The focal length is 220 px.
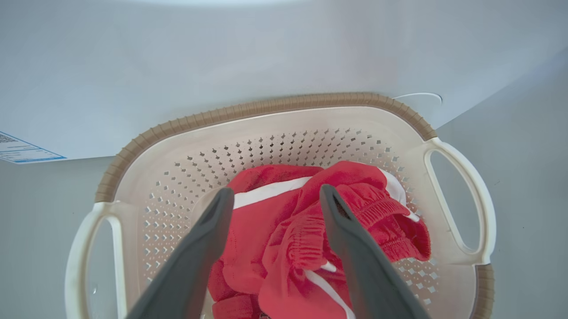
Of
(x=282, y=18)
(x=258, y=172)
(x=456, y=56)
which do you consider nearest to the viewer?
(x=282, y=18)

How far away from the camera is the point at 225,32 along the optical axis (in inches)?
4.25

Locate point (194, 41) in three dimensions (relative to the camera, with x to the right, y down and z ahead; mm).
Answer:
(-46, -58, 110)

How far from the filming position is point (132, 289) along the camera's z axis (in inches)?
5.92

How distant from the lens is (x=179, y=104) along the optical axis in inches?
6.02

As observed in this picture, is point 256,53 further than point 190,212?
No

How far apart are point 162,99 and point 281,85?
0.08 m

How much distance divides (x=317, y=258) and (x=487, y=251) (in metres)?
0.13

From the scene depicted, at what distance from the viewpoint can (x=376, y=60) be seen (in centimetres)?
14.5

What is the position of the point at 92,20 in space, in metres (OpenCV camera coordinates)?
(-0.084, -0.059, 0.090)

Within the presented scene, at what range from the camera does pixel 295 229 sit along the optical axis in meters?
0.16

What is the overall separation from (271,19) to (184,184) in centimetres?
16.4

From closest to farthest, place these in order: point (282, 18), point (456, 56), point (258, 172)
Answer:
point (282, 18) < point (456, 56) < point (258, 172)

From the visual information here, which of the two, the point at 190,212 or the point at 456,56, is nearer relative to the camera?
the point at 456,56

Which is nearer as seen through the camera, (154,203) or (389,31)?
(389,31)

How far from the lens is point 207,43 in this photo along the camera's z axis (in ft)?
0.37

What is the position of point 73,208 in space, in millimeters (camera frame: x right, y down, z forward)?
(-267, 68, 264)

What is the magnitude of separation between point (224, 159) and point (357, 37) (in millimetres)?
146

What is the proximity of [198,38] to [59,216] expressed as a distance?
0.32 m

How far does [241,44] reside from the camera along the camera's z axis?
11.5cm

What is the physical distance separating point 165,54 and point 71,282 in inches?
5.49

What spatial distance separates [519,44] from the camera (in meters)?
0.15

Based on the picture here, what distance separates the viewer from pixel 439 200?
188 mm
